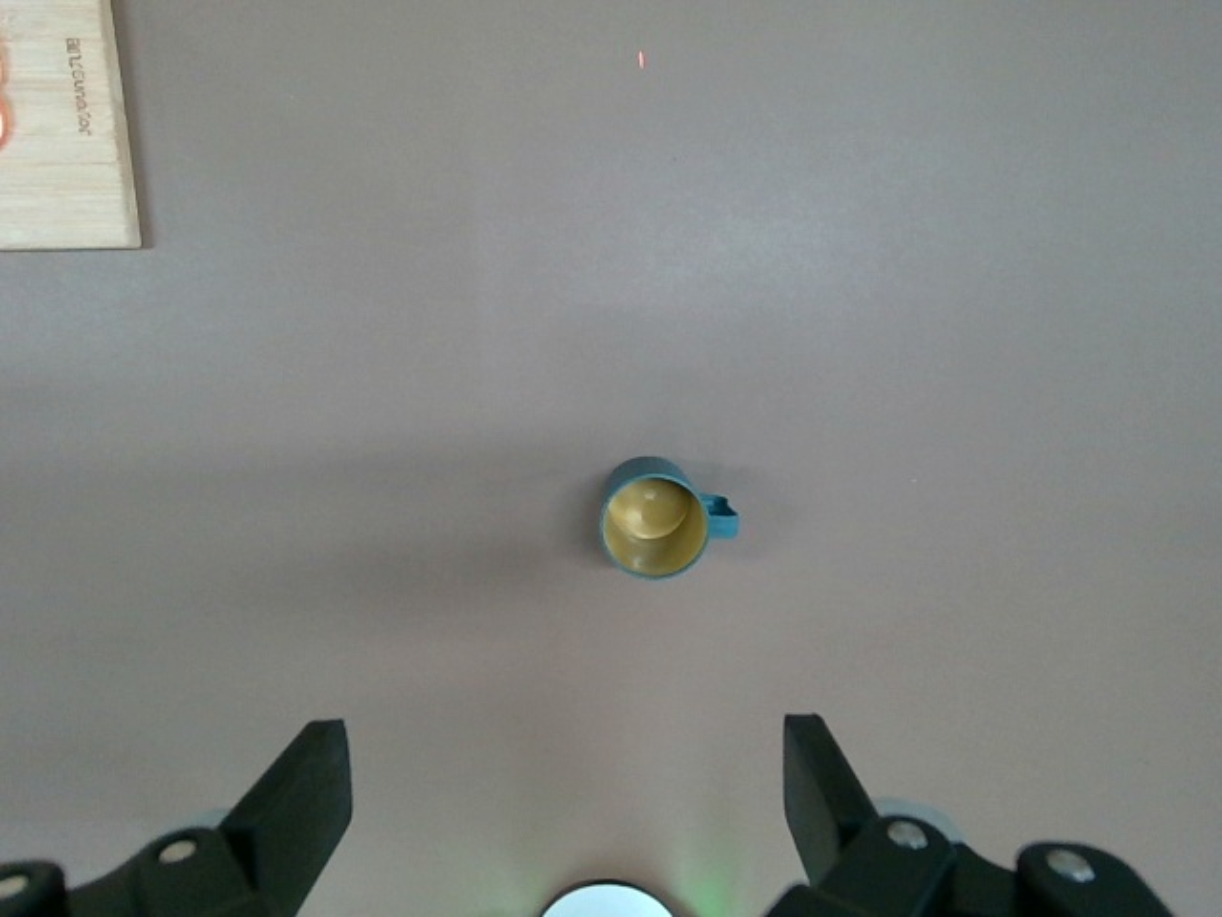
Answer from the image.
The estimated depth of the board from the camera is 588 millimeters.
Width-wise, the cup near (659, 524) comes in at 92 millimeters.
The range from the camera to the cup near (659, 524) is 632 millimeters.
